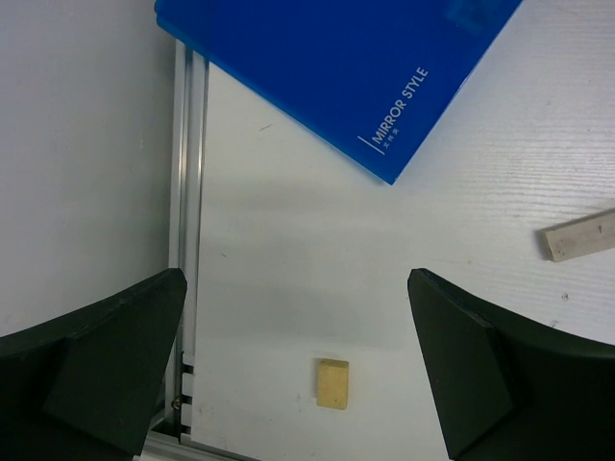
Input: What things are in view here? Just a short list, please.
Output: Blue folder-like item, two small blocks, metal rail, white surface, dark gripper fingers
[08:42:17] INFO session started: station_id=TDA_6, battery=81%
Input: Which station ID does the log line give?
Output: TDA_6
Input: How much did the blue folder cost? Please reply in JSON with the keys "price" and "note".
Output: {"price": null, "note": "The price can't be told from the photo."}
Input: From this vantage point, how far off is the spot at (503, 164)? Reply in plain English.
Output: That's 0.239 metres.
Input: Say which is more distant from the camera: the tan block located at (333, 383) or the spot at (472, 428). Reply in plain English.
Output: The tan block located at (333, 383) is the more distant one.
Input: What's the distance from my viewpoint to the spot at (296, 231)? Reply in plain English.
Output: 0.281 metres.
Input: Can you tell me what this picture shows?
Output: A gripper's two dark fingers reach over a white surface holding a blue folder-like item and two small blocks, with a metal rail along the left.
